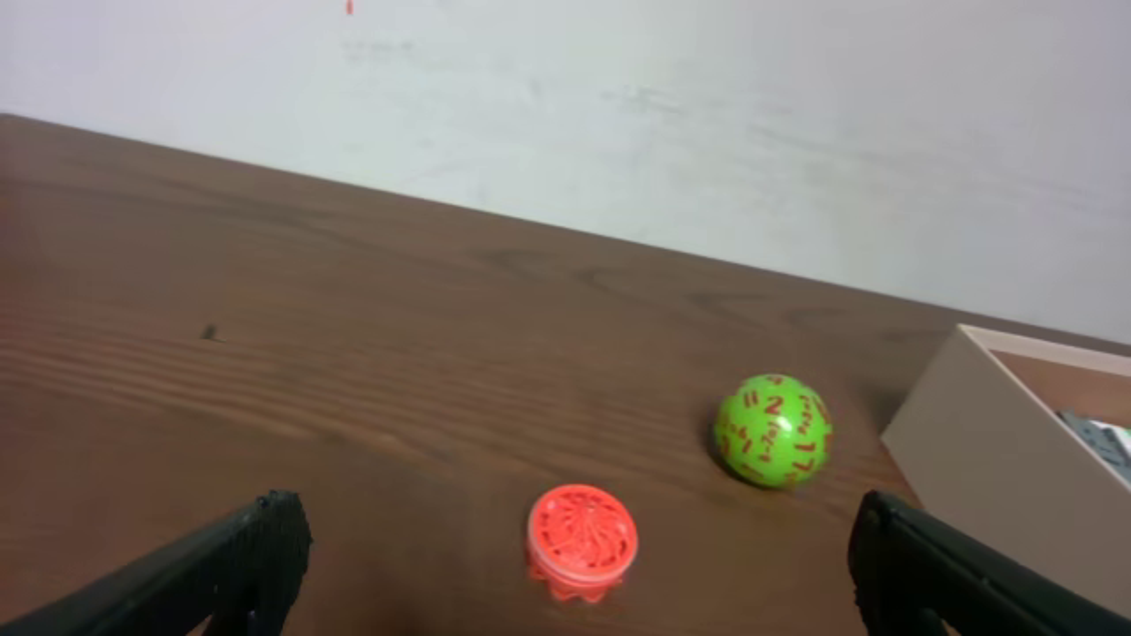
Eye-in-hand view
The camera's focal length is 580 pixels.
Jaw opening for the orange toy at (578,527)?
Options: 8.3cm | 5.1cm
5.1cm
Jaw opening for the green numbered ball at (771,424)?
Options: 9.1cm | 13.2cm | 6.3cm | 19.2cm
6.3cm
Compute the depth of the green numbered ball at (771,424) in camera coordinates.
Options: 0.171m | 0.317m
0.317m
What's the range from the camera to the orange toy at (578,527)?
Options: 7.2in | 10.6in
10.6in
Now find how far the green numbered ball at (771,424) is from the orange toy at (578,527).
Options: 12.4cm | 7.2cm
12.4cm
